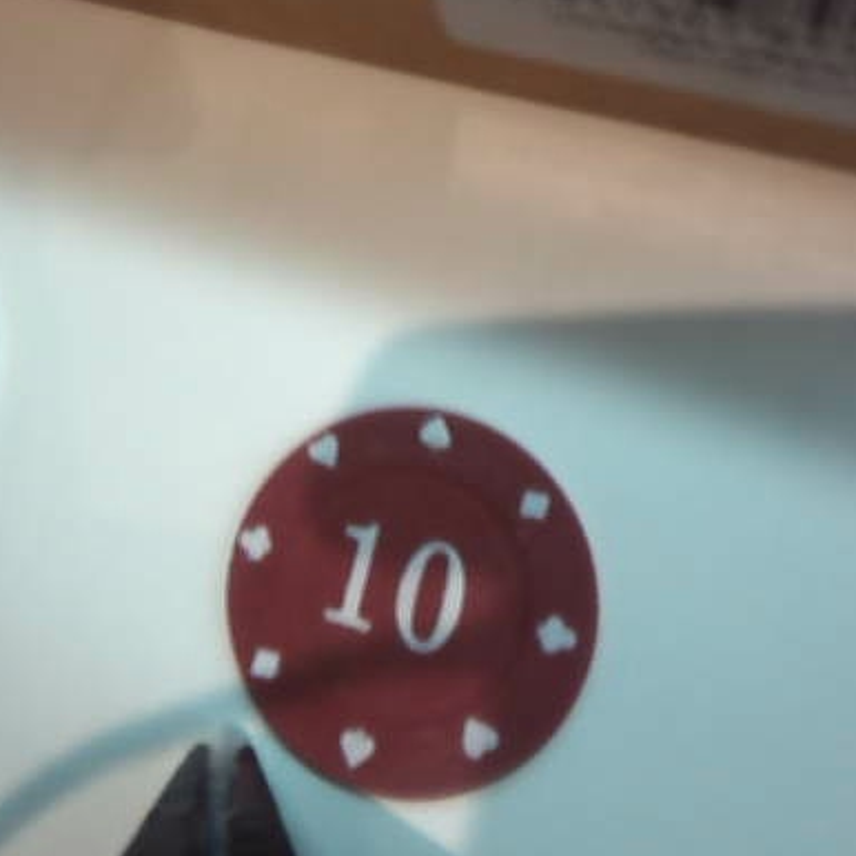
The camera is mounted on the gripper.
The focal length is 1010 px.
The TCP must translate sideways to align with the maroon chip @ (415, 597), by two centimetres to the right.
